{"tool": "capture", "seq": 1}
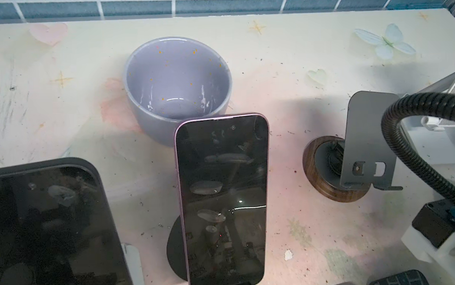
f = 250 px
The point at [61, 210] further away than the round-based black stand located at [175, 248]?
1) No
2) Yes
1)
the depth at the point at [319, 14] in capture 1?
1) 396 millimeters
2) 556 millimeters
2)
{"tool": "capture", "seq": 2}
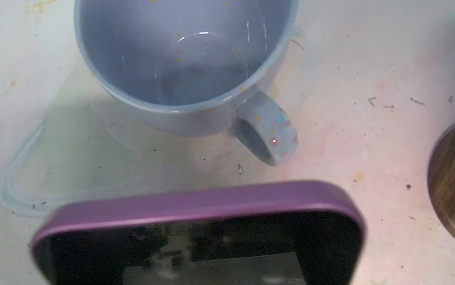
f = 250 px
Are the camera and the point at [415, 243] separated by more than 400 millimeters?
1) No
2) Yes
1)
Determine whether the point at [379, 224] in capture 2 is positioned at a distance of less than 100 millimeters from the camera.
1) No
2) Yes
1)
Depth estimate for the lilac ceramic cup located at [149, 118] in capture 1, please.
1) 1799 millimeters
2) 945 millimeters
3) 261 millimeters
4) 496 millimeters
3)
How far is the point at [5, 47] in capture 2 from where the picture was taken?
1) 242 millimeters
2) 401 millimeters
1)
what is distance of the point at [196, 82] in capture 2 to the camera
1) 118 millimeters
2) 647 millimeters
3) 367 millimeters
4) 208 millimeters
4)
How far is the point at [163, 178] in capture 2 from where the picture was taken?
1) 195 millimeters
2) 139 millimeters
1)
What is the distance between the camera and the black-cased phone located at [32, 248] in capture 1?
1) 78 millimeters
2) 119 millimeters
2)
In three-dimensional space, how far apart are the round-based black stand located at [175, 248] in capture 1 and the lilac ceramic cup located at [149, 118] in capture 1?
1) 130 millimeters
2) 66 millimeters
1)
